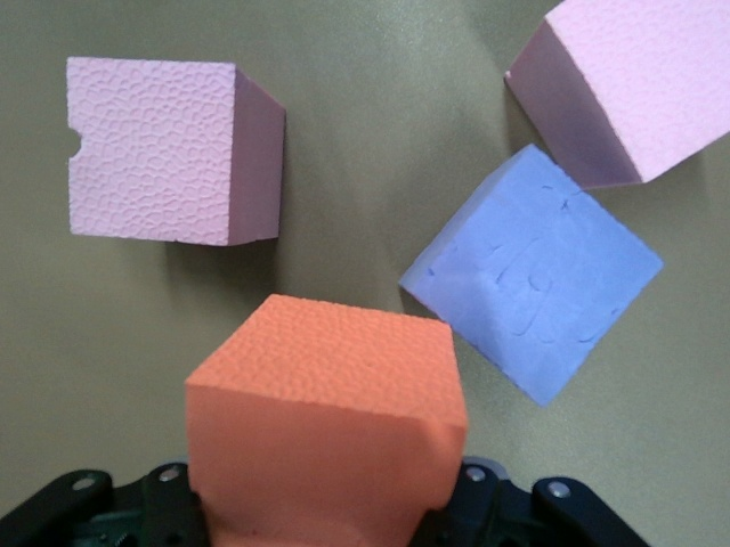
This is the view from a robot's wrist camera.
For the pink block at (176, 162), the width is 0.076 m.
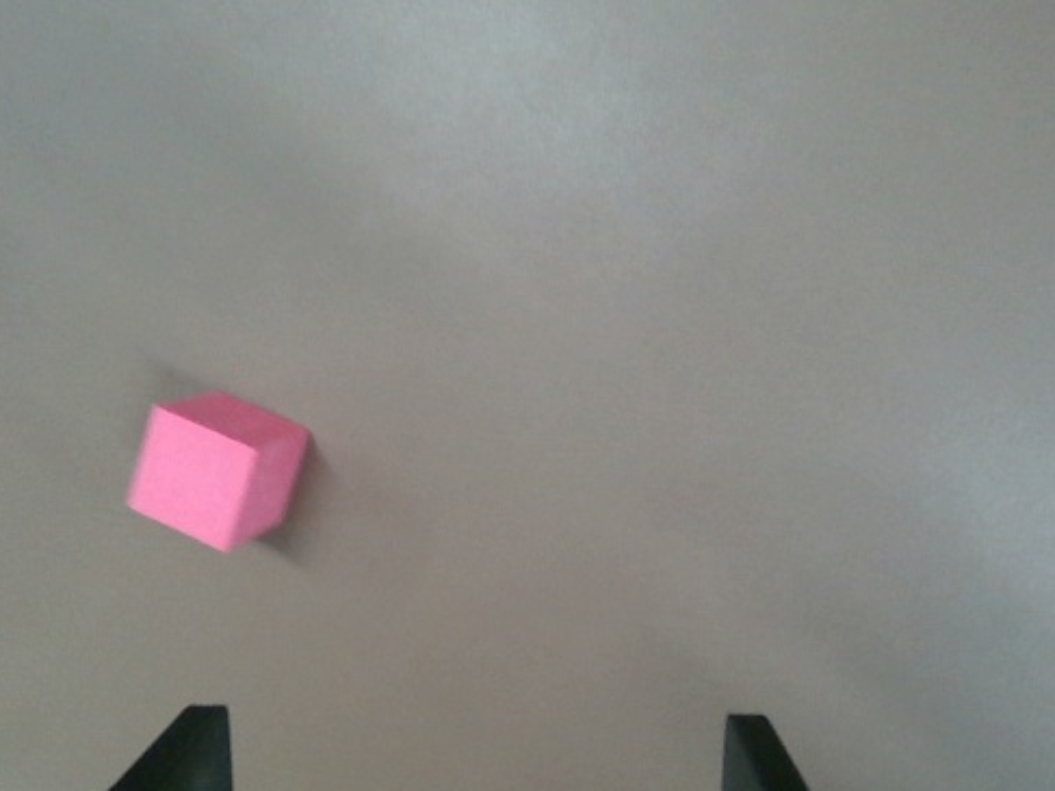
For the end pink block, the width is 0.082 m.
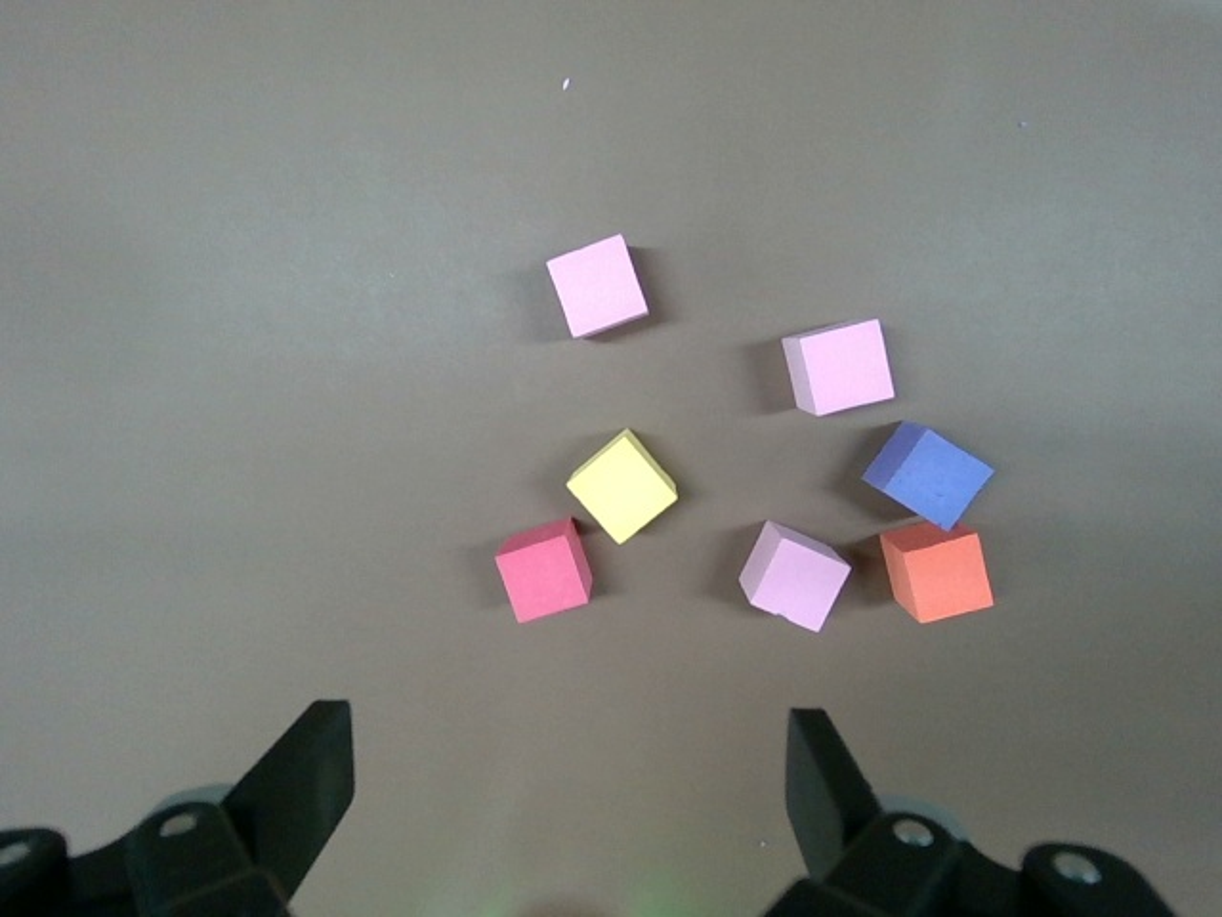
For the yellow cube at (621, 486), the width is 0.064 m.
